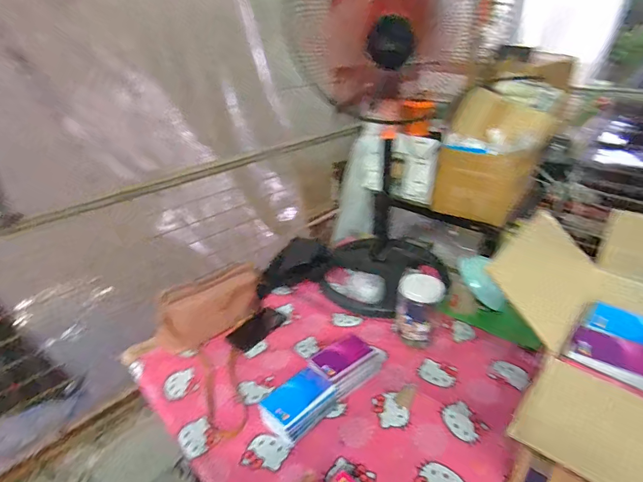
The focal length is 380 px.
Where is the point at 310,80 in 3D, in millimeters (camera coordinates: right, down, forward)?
(-65, -987, 2373)

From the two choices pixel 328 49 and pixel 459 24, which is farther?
pixel 328 49

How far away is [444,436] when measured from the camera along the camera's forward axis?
0.728 m

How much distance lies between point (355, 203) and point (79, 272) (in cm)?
85.7

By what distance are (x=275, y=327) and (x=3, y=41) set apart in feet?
3.652

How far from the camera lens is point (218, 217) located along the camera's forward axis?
3.599 ft

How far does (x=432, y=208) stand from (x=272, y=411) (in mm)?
846

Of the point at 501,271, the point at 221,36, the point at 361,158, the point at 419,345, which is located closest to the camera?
the point at 501,271

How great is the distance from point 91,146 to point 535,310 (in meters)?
1.338

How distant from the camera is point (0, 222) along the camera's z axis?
690mm

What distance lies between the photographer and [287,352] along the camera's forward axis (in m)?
0.941

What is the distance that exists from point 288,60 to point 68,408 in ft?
6.254

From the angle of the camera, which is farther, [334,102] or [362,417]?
[334,102]

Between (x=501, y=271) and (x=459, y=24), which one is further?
(x=459, y=24)

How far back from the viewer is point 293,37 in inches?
82.34

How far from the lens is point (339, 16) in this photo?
2.155 m

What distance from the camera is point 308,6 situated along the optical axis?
200.2 cm

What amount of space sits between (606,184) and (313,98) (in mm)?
1640

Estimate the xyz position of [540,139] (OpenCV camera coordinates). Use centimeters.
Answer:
(65.1, -30.0, 114.0)

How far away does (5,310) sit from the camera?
0.770 m

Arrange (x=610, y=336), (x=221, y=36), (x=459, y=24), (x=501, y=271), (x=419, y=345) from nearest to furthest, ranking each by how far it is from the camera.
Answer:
(x=610, y=336)
(x=501, y=271)
(x=419, y=345)
(x=459, y=24)
(x=221, y=36)

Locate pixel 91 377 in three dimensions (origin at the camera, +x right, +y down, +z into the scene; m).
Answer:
(-0.554, 0.330, 0.926)

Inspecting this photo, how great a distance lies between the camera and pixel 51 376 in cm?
86.1
